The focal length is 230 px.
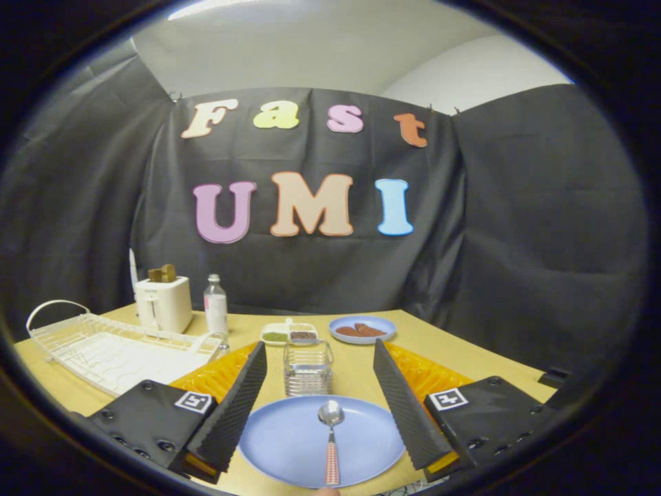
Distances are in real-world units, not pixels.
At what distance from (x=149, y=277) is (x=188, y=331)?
21.4cm

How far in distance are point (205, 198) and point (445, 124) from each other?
4.706 feet

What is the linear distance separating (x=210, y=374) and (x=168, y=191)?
1.07 m

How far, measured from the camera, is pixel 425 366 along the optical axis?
9.5 centimetres

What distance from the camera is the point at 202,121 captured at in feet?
2.76

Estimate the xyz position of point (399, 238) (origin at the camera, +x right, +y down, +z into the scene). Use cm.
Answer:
(32.0, -5.5, 101.8)

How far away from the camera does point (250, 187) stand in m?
0.91

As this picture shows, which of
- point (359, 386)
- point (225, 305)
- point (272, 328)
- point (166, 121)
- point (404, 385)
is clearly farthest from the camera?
point (166, 121)

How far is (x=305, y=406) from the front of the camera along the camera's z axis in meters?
0.25

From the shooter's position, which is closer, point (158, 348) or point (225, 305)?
point (158, 348)

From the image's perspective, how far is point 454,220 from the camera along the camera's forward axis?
3.347 ft

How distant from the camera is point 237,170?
893 mm

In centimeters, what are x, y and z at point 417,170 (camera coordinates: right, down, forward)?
(45.4, -46.6, 105.0)

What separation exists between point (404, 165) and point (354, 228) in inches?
18.75

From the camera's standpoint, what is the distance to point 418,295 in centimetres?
99.3

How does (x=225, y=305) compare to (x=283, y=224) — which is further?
(x=283, y=224)

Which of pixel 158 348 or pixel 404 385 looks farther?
pixel 158 348

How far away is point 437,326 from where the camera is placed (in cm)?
97.4

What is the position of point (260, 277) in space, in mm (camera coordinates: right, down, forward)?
(-298, 145, 923)

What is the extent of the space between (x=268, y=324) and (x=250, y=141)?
2.980 feet

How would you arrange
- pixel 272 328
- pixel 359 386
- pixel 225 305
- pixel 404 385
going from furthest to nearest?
pixel 272 328 > pixel 225 305 > pixel 359 386 > pixel 404 385

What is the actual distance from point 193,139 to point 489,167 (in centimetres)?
148.7

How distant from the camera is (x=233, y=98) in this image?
34.35 inches
